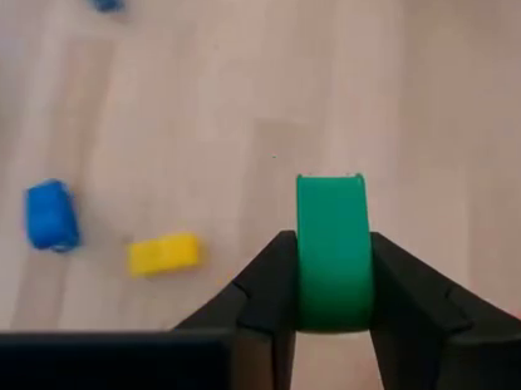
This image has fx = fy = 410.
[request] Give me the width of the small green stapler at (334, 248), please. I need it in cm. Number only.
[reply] 1.6
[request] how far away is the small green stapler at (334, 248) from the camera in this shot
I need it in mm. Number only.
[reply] 92
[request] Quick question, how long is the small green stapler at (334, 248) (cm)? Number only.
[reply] 3.6
